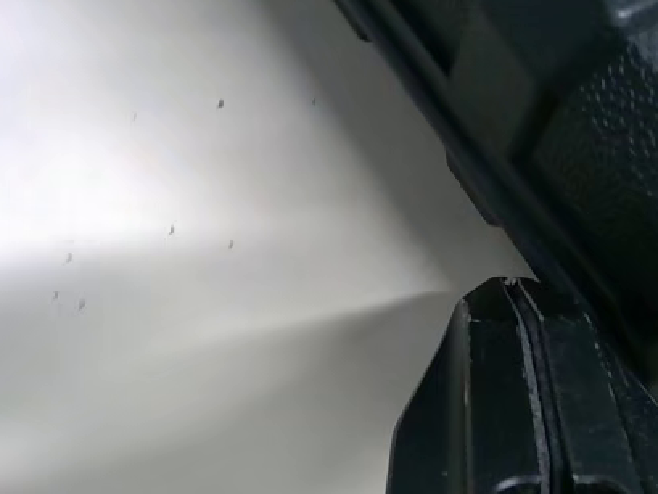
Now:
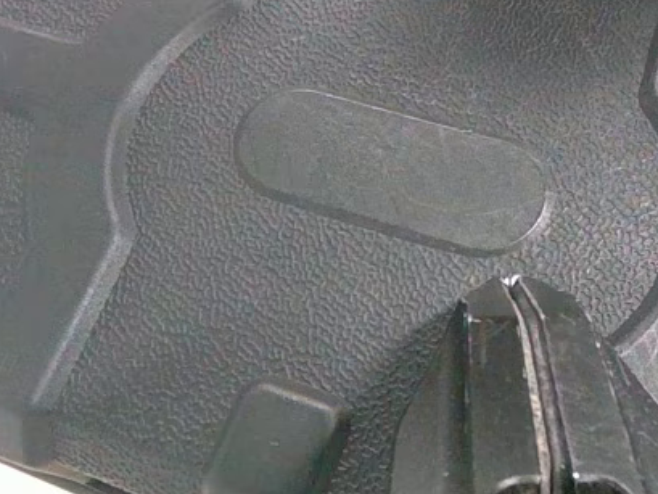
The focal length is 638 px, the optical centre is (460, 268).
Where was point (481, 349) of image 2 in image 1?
on the gripper
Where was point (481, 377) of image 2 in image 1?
on the gripper
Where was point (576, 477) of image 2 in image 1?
on the gripper
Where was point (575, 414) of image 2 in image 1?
on the gripper
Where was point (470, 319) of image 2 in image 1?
on the gripper
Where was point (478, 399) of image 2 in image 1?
on the gripper
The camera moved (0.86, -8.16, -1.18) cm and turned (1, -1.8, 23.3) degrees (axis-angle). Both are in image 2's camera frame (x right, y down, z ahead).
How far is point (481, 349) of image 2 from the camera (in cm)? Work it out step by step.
Same point in image 1: it moves with the camera, so can't triangulate
Estimated depth ≈ 7.4 cm
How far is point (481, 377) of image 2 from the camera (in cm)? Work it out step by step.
Same point in image 1: it moves with the camera, so can't triangulate
Estimated depth ≈ 6.9 cm
